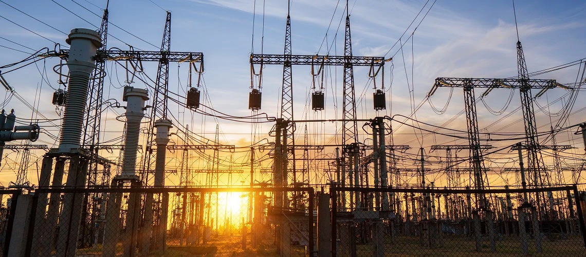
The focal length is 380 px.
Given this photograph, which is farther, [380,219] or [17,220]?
[380,219]

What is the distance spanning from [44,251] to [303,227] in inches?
549

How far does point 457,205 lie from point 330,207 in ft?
209

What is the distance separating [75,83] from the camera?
14.3 m

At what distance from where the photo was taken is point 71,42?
49.1 ft

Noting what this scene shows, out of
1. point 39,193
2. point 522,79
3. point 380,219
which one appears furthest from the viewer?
point 522,79

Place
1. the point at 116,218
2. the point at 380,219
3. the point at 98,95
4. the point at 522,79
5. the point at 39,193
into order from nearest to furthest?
the point at 39,193, the point at 116,218, the point at 380,219, the point at 98,95, the point at 522,79

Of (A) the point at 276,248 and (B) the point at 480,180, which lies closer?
(B) the point at 480,180

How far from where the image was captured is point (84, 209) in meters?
25.8

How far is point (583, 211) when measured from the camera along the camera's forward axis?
7840 mm

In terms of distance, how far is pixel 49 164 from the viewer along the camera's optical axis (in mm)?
13398

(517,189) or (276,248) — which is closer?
(517,189)

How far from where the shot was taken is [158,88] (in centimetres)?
2619

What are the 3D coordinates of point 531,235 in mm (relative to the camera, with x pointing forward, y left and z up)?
(41438, -25957, -11595)

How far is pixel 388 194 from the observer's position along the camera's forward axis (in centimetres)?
3750

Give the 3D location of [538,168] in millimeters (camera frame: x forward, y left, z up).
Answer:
(30750, -19801, -3214)

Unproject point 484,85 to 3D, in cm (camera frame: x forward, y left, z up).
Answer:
(3114, -1564, 355)

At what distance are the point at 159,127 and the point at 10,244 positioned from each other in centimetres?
1890

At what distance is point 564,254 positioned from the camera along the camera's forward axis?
976 inches

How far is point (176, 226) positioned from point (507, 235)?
4734cm

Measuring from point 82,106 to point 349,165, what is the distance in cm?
2322

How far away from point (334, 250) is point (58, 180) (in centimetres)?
1107

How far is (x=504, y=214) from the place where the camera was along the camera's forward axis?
59.2 metres
